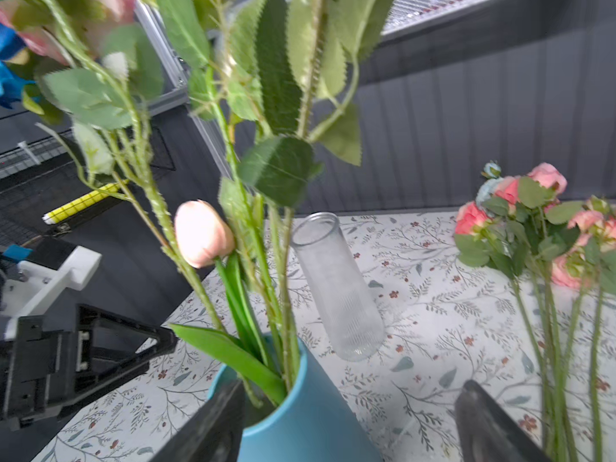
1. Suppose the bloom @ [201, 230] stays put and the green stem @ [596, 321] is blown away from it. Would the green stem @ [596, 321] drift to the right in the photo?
yes
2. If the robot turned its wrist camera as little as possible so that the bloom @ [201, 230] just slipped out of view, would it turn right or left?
right
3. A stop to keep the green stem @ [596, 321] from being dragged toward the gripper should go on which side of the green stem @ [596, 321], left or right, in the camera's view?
left
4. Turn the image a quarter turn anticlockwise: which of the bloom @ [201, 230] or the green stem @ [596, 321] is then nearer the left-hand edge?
the bloom
